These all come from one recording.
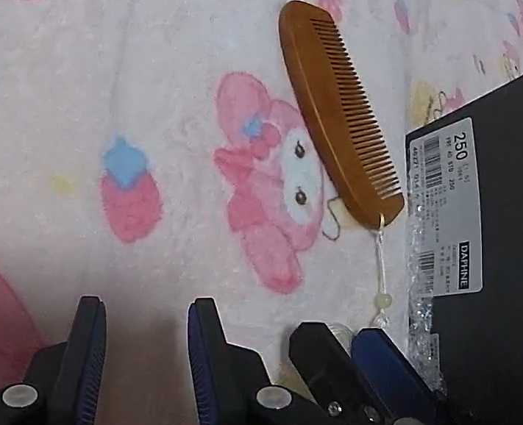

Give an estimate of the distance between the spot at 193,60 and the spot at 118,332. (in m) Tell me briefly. approx 0.111m
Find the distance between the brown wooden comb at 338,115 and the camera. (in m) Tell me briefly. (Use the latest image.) Depth: 0.215m.
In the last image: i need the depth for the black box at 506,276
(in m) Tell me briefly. It's about 0.203m away.
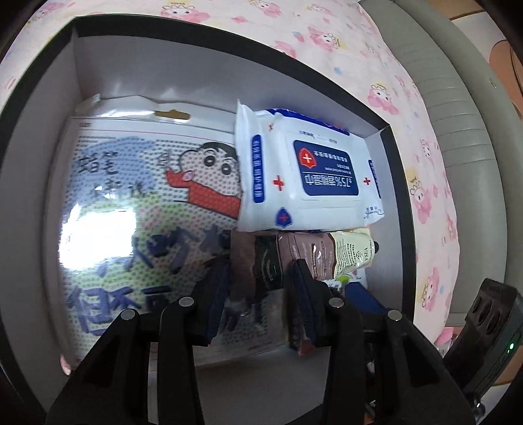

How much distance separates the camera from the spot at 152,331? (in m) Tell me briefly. Close to 0.064m.
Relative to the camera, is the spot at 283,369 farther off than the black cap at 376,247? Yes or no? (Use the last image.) No.
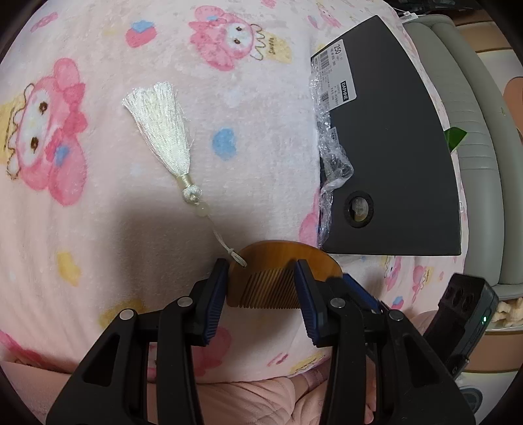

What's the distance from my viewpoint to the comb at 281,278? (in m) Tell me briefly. Depth: 0.110m.
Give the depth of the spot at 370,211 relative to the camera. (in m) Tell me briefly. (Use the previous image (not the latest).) 0.178m, roughly.
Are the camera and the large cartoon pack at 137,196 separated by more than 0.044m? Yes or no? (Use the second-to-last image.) Yes.
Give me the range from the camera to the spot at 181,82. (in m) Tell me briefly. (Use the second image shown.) The depth is 0.107m.
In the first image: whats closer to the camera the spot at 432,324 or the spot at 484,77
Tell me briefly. the spot at 432,324
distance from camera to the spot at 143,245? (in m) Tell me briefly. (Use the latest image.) The spot at 143,245 sits about 0.097m away.
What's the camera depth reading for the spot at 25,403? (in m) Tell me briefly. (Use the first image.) The spot at 25,403 sits about 0.069m away.
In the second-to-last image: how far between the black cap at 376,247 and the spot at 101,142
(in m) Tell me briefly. It comes to 0.250m.
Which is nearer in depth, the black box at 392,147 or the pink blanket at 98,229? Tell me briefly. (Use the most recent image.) Going with the pink blanket.
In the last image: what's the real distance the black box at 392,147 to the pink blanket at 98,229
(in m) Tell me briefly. Estimated: 0.189m.
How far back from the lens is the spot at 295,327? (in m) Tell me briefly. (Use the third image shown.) Its depth is about 0.155m.
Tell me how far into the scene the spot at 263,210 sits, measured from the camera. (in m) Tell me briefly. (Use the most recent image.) 0.134m or so.
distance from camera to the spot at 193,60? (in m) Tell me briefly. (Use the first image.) Its depth is about 0.177m.
